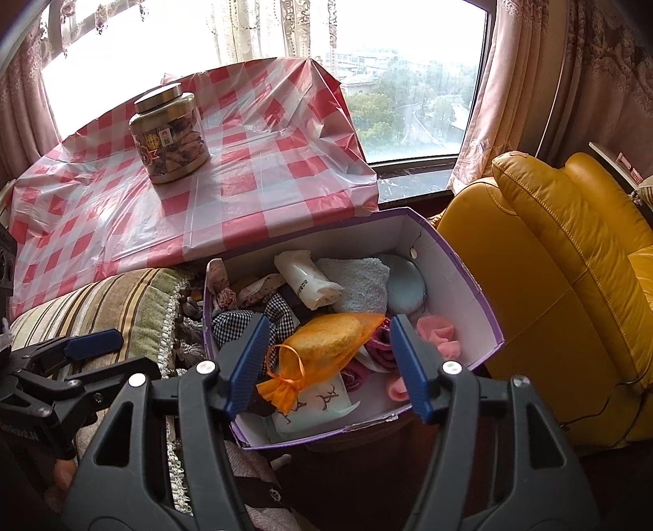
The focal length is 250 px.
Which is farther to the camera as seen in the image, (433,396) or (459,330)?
(459,330)

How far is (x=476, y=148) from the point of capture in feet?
3.028

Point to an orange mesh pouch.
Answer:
[327,347]

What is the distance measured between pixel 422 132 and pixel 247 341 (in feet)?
4.823

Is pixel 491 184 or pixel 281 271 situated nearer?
pixel 281 271

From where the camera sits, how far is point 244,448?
0.530 ft

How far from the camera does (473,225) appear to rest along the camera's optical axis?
1.768ft

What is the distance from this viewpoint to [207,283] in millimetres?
272

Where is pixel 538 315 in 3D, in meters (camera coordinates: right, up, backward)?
(0.456, -0.134, -0.395)

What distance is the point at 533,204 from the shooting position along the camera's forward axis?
34.8 cm

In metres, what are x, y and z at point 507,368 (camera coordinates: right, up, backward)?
(0.495, -0.319, -0.519)

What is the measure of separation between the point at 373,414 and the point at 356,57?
1.161 m

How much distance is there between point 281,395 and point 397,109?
1.296 m

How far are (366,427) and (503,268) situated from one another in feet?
1.552

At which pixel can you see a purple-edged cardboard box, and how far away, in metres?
(457,262), 0.297 metres

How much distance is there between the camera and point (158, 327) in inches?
7.30

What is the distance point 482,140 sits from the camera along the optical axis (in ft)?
2.847

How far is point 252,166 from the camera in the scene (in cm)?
39.8

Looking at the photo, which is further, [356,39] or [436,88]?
[436,88]
